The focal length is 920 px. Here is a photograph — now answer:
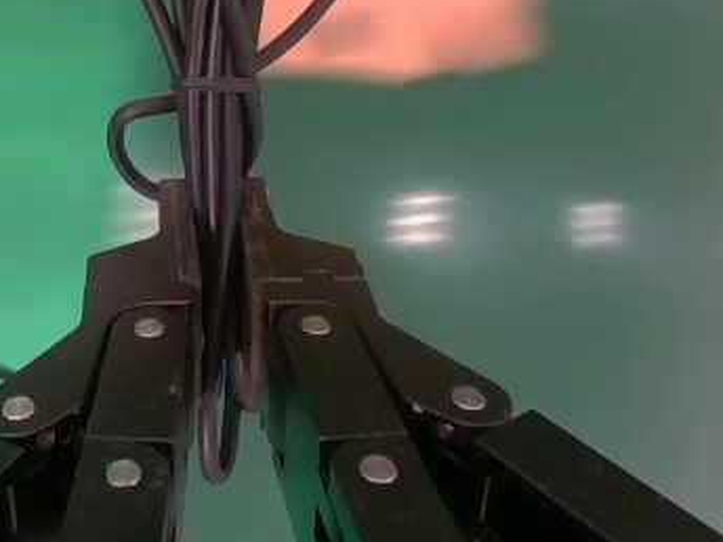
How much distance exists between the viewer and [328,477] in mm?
94

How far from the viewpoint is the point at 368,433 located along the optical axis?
0.321 ft

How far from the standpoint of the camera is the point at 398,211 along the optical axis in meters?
0.538

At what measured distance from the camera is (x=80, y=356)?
108 mm

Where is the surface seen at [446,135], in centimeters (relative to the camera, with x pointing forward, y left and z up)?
(55.7, -4.7, 8.0)

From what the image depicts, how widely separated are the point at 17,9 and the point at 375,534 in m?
0.359

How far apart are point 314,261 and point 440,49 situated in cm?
38.8

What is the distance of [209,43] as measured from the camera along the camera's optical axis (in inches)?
5.30

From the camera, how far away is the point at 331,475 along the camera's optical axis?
94 mm

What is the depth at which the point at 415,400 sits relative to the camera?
0.349ft

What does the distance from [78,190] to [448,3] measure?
21.8 cm

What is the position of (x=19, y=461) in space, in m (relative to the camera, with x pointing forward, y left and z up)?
(0.091, 0.035, -0.020)

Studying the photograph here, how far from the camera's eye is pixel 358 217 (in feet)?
1.691

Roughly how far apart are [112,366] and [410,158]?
0.442 meters

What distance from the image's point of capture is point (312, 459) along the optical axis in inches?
3.96

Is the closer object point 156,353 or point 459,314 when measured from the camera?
point 156,353

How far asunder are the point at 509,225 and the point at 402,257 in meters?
0.092

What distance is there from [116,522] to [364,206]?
1.444ft

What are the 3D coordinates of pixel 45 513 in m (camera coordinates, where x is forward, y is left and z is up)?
(0.097, 0.034, -0.027)
